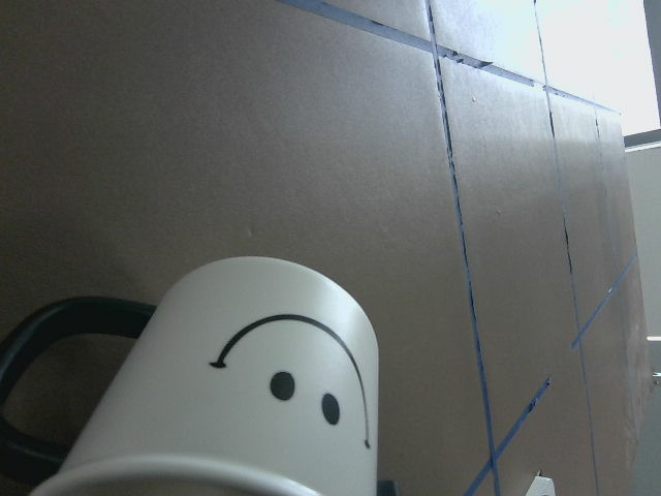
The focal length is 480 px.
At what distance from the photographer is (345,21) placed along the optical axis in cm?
32.5

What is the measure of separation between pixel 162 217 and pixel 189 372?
0.121m

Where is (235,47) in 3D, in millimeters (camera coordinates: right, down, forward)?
(-49, -105, 246)

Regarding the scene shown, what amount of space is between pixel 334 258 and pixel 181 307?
6.96 inches

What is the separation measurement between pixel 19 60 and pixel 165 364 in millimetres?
134

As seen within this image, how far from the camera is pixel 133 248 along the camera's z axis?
0.194 m

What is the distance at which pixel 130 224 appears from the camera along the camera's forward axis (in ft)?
0.636

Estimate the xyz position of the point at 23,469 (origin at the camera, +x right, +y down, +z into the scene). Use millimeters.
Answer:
(-78, 55, 120)

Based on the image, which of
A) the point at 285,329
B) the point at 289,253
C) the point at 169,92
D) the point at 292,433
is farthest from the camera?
the point at 289,253

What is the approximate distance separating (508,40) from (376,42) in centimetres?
31.4

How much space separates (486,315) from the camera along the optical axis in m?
0.474

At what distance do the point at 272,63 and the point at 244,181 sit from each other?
74 millimetres

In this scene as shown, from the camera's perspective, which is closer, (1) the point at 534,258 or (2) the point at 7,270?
(2) the point at 7,270

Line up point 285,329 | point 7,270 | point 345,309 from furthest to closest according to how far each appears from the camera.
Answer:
point 7,270, point 345,309, point 285,329

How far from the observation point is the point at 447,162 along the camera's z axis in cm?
43.6

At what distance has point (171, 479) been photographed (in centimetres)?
8.1

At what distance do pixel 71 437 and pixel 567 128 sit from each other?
2.721 feet

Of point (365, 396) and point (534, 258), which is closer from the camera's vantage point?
point (365, 396)

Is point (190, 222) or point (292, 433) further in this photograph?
point (190, 222)

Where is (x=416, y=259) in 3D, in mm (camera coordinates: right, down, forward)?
(67, 7, 378)

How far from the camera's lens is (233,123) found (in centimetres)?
24.1

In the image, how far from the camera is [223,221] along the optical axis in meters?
0.231

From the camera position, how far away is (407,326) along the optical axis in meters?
0.358
